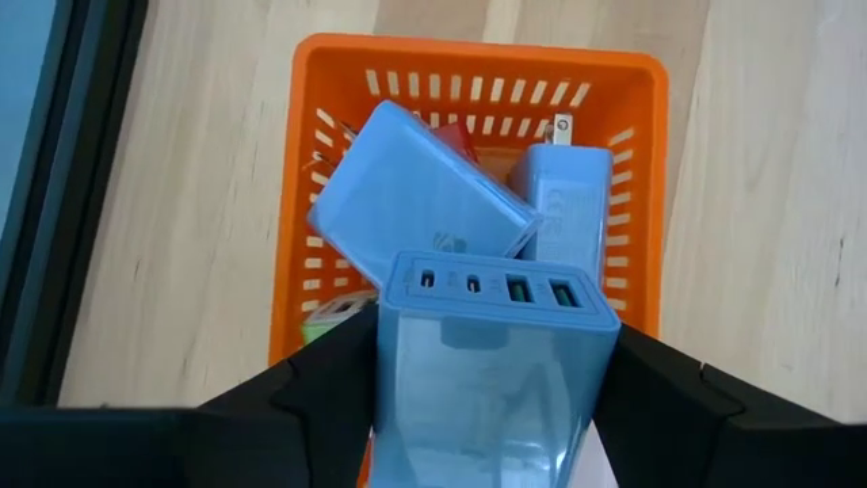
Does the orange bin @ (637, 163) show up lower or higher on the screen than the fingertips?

higher

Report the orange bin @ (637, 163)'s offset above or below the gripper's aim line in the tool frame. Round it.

up: 3 cm

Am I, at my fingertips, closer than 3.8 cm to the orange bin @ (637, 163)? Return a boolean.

false

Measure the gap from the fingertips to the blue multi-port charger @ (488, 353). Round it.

3 cm

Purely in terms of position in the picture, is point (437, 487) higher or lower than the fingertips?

lower

